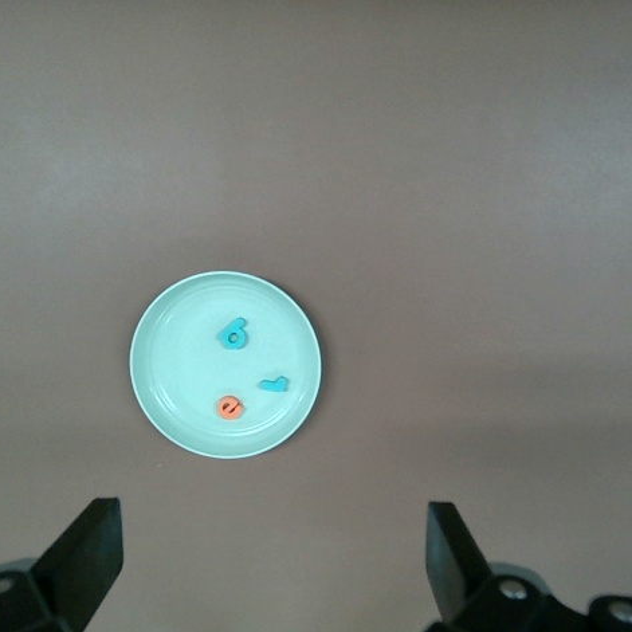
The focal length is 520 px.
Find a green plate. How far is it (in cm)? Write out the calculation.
Position in the image: (192, 361)
Endpoints: (130, 364), (321, 364)
Apparent size = 321 − 130 = 191 px
Real size ≈ 19.9 cm
Depth = focal length × real size / apparent size = 520 × 19.9 / 191 = 54.2 cm
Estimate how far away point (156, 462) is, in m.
0.582
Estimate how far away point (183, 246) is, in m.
0.545
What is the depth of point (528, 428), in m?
0.563
